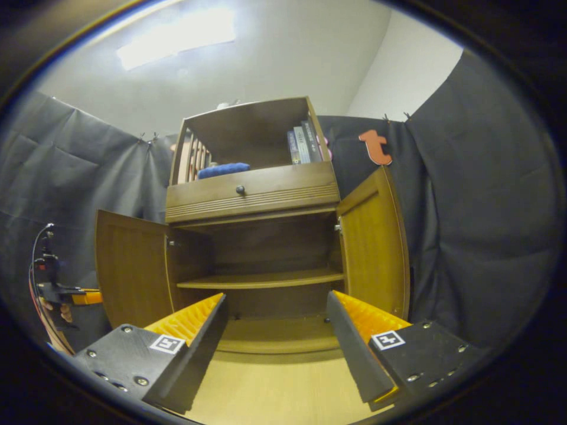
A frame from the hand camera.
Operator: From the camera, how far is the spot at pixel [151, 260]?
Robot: Around 45.1 centimeters.
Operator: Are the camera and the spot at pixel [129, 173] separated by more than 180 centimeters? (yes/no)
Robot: No.
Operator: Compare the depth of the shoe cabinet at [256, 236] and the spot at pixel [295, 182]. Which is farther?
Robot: The shoe cabinet at [256, 236].
